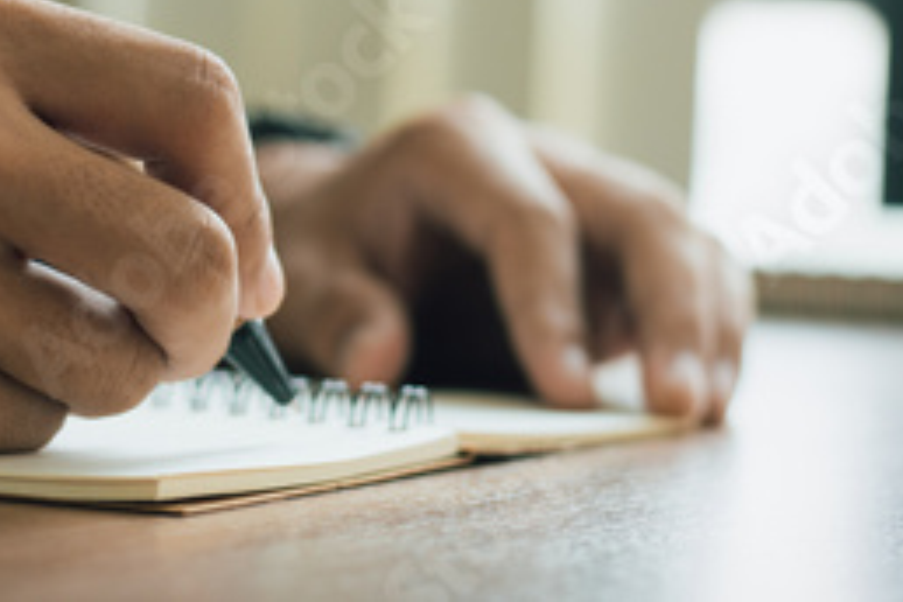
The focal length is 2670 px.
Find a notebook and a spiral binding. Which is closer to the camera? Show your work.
Notebook: at (253, 446), depth ≈ 49.3 cm
Spiral binding: at (306, 404), depth ≈ 55.1 cm
Compare the depths: 49.3 < 55.1
Closer to the camera: notebook
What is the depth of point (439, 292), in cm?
72.8
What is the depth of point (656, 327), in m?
0.664
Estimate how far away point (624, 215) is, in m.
0.707
